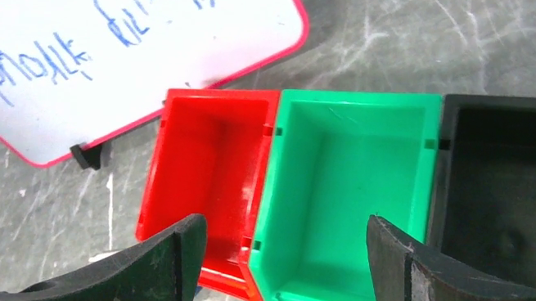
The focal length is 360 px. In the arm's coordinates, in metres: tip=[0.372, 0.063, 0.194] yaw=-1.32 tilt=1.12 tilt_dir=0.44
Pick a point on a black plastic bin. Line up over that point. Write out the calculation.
Black plastic bin: at (535, 190)
Where the gripper would land: (371, 241)
Offset right in the image ≈ 0.129 m
Offset up in the image ≈ 0.036 m
Image right, in the arm's axes = (cos(yaw), sin(yaw)) = (cos(-1.32), sin(-1.32)) = (0.248, -0.969)
Image up, in the arm's axes = (-sin(yaw), cos(yaw)) = (0.969, 0.248)
Move = offset right · image right + offset up · image up = 0.129 · (0.248, -0.969) + 0.036 · (0.969, 0.248) = (0.067, -0.116) m
Target = tip + move = (0.372, 0.063) + (0.067, -0.116) = (0.439, -0.053) m
Distance to move = √(0.067² + (-0.116)²) = 0.134 m
Already lined up (within 0.02 m)? 0.134 ≥ 0.02, so no
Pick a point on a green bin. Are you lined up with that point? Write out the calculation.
Green bin: at (347, 197)
Where the gripper would land: (371, 241)
Offset right in the image ≈ -0.020 m
Offset up in the image ≈ 0.040 m
Image right, in the arm's axes = (cos(yaw), sin(yaw)) = (cos(-1.32), sin(-1.32)) = (0.248, -0.969)
Image up, in the arm's axes = (-sin(yaw), cos(yaw)) = (0.969, 0.248)
Move = offset right · image right + offset up · image up = -0.020 · (0.248, -0.969) + 0.040 · (0.969, 0.248) = (0.034, 0.029) m
Target = tip + move = (0.372, 0.063) + (0.034, 0.029) = (0.406, 0.092) m
Distance to move = √(0.034² + 0.029²) = 0.045 m
Lined up (within 0.02 m)? 0.045 ≥ 0.02, so no
